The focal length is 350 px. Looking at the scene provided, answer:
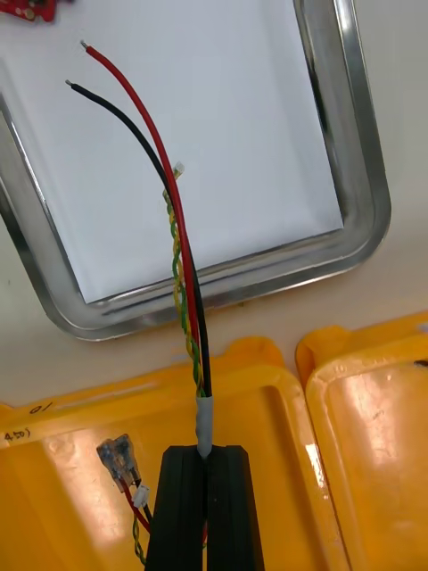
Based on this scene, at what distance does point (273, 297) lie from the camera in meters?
0.285

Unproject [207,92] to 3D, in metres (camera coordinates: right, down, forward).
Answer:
(0.001, -0.134, 0.244)

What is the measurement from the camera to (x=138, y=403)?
0.241m

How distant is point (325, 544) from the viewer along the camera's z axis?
10.51 inches

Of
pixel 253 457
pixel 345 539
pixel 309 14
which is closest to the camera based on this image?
pixel 309 14

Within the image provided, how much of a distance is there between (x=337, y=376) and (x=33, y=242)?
0.757 ft

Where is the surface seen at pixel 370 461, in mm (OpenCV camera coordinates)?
(151, 162, 320)

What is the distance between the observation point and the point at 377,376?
298 millimetres

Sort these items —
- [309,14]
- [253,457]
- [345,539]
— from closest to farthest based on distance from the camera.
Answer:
[309,14] < [345,539] < [253,457]

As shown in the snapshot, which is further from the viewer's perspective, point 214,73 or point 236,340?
point 236,340

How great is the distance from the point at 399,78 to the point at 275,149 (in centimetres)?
9.6

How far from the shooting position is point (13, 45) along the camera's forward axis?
24.2 centimetres

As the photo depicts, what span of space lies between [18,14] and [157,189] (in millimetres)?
146

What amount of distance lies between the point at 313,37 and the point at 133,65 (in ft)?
0.401

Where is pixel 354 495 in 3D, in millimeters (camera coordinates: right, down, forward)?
(141, 200, 331)

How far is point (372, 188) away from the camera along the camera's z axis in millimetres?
230

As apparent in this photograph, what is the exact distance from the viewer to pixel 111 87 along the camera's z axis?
9.68 inches

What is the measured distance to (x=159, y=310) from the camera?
26.7cm

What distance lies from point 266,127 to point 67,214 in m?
0.162

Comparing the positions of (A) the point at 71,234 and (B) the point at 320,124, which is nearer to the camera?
(B) the point at 320,124

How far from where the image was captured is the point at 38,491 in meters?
0.347

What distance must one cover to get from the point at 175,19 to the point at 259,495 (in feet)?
1.318

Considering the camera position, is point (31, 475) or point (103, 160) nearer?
point (103, 160)
